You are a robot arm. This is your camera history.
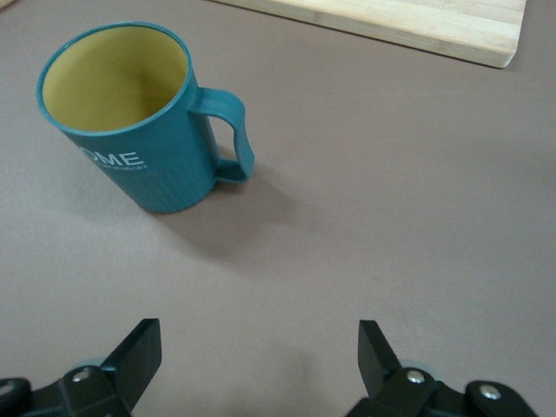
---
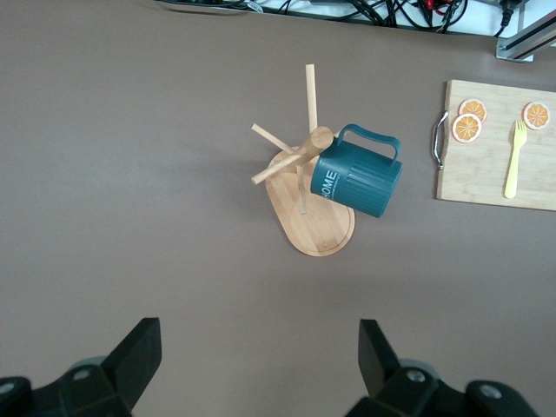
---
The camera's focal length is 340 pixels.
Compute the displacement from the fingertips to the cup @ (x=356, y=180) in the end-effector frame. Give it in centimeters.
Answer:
right by 10.2, up by 7.9, forward by 25.1
